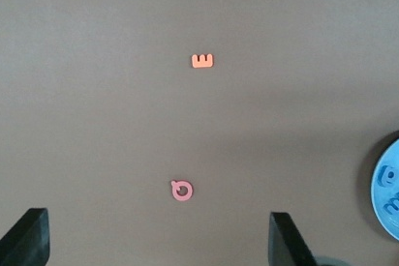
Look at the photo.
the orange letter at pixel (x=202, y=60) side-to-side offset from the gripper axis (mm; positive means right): 41
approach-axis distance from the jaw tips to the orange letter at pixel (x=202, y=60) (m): 0.44
